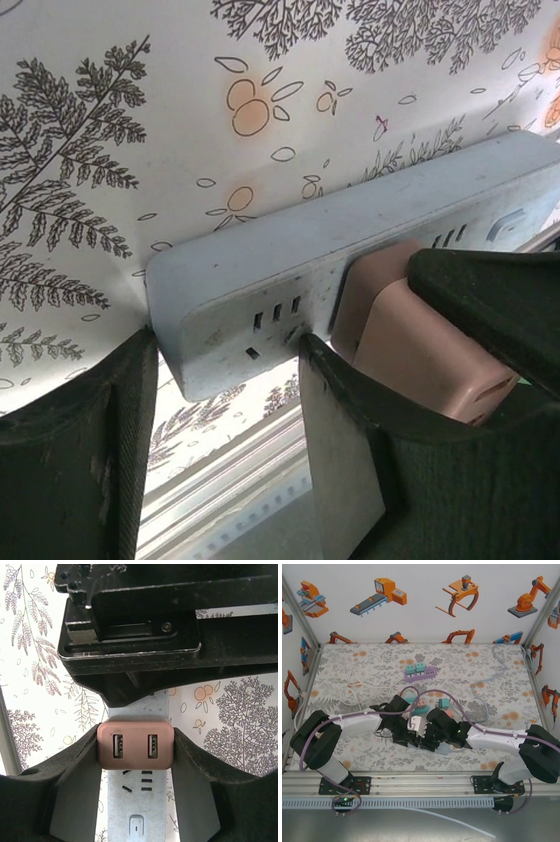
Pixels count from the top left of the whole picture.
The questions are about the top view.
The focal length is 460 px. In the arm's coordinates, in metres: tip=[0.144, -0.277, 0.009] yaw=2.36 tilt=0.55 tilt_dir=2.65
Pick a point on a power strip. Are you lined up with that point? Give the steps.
Power strip: at (247, 280)
Spot straight below the gripper: (224, 338)
Offset right in the picture ≈ 0.000 m
Offset up in the picture ≈ 0.034 m
Picture right, in the arm's axes = (cos(yaw), sin(yaw)) = (cos(2.36), sin(2.36)) = (-0.710, 0.704)
Picture up, in the arm's axes = (-sin(yaw), cos(yaw)) = (-0.704, -0.710)
Move = offset right · picture right + offset up · picture up = 0.000 · (-0.710, 0.704) + 0.034 · (-0.704, -0.710) = (-0.024, -0.024) m
Target = tip + move = (0.144, -0.277) + (-0.024, -0.024) = (0.120, -0.301) m
Distance to move = √((-0.024)² + (-0.024)²) = 0.034 m
Lined up (within 0.02 m)? 0.034 ≥ 0.02, so no
